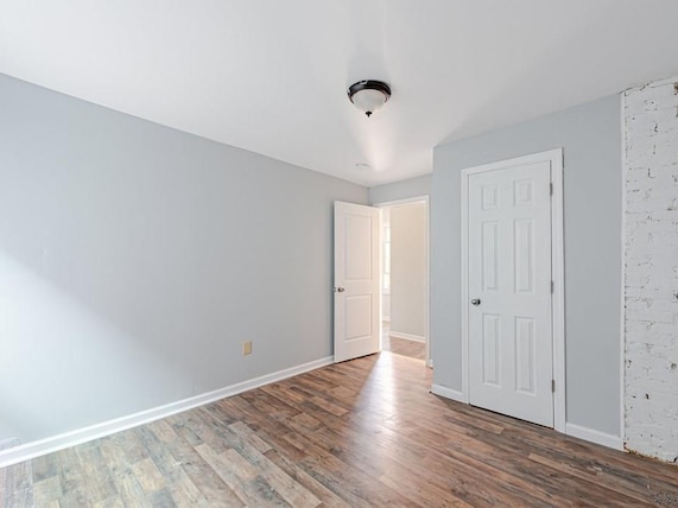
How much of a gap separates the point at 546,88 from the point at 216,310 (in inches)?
127

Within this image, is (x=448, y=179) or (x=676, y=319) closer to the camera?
(x=676, y=319)

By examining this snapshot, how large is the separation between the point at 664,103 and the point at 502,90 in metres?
1.00

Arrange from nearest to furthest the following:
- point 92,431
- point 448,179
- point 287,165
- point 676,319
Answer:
point 676,319 → point 92,431 → point 448,179 → point 287,165

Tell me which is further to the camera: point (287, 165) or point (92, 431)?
point (287, 165)

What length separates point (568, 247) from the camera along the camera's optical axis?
7.83 ft

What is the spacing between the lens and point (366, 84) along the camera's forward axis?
205 cm

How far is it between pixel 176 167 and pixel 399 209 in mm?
3852

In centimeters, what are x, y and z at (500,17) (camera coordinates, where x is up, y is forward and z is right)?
(114, 151, 78)

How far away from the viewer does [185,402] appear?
289 cm

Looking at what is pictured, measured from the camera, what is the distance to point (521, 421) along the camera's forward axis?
8.36 ft

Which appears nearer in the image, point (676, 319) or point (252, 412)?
point (676, 319)

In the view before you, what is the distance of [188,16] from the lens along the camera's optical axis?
5.21 ft

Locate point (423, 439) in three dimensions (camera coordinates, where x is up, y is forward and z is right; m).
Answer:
(-1.35, 2.32, 0.62)

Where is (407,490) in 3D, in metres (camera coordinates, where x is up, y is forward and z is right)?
(-1.33, 1.80, 0.39)

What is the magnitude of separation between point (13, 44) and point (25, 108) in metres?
0.51

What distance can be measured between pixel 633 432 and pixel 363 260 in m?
3.11

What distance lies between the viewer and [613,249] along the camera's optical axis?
2179mm

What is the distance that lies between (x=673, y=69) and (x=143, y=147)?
12.3 ft

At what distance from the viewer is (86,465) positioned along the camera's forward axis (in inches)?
83.5

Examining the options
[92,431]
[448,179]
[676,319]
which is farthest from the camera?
[448,179]

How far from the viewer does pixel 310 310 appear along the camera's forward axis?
3965mm

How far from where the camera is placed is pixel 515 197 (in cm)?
265
